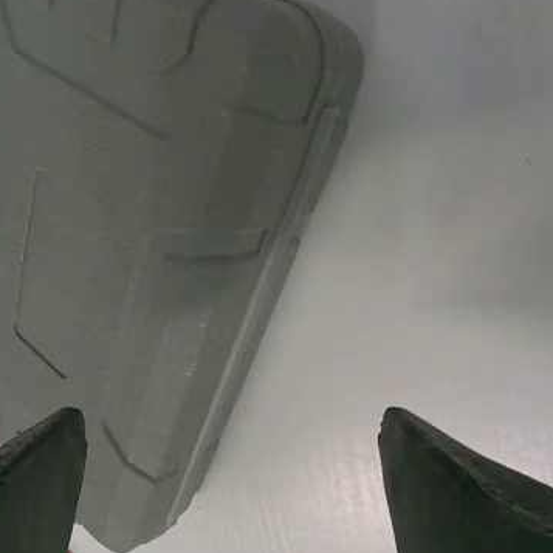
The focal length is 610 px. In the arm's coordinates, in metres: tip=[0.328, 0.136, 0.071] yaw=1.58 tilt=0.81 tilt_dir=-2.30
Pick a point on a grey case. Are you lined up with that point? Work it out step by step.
Grey case: pixel (157, 130)
Spot straight below the gripper: (347, 347)
Error right in the picture ≈ -0.038 m
Error up in the picture ≈ 0.065 m
Picture right, in the arm's axes = (cos(yaw), sin(yaw)) = (cos(1.58), sin(1.58)) = (-0.009, 1.000)
Picture up, in the arm's axes = (-sin(yaw), cos(yaw)) = (-1.000, -0.009)
Move = error right × picture right + error up × picture up = -0.038 × (-0.009, 1.000) + 0.065 × (-1.000, -0.009) = (-0.065, -0.039) m
Goal = tip + move = (0.328, 0.136) + (-0.065, -0.039) = (0.263, 0.097) m
Length of the move = √((-0.065)² + (-0.039)²) = 0.076 m
Lined up (within 0.02 m)? 0.076 ≥ 0.02, so no
